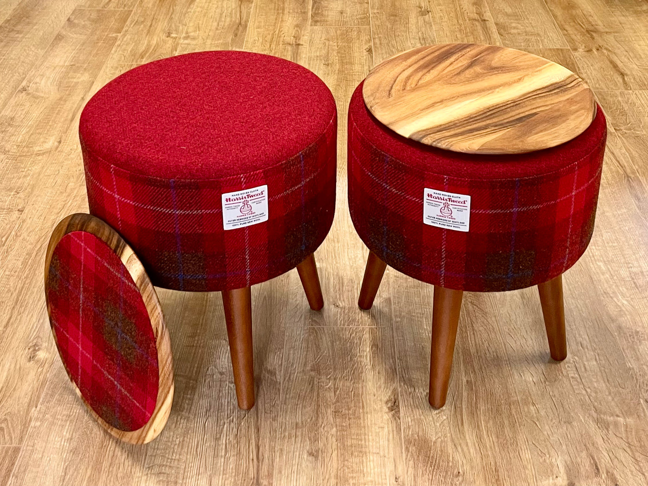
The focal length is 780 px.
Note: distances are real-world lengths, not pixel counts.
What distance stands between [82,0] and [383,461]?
2.31 m

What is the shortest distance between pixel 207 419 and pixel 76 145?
1030 millimetres

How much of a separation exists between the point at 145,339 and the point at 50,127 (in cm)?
118

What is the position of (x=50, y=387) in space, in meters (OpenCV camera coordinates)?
(-0.48, 0.25, 1.38)

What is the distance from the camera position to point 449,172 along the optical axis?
42.4 inches

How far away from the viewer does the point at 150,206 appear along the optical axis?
111cm

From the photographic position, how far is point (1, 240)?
171 cm

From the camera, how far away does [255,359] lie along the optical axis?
4.72 ft

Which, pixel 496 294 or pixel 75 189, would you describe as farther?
pixel 75 189

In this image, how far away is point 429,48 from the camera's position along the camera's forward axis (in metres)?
1.39

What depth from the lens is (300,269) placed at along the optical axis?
1449mm

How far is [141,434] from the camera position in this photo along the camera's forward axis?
1.20 m

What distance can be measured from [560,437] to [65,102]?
166cm

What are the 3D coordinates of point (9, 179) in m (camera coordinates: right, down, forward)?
(-0.77, -0.15, 1.91)

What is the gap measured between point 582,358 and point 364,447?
0.45 meters

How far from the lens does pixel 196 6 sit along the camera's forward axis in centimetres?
289

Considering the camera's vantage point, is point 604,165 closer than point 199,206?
No

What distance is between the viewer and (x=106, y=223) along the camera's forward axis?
1166 millimetres

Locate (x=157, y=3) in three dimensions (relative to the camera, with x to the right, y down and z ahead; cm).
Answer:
(-62, -88, 290)

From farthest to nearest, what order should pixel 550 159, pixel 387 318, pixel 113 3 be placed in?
pixel 113 3
pixel 387 318
pixel 550 159

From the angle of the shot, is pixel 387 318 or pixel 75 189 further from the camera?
pixel 75 189

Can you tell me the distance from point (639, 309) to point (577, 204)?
1.61 ft

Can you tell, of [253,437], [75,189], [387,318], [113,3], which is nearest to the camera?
[253,437]
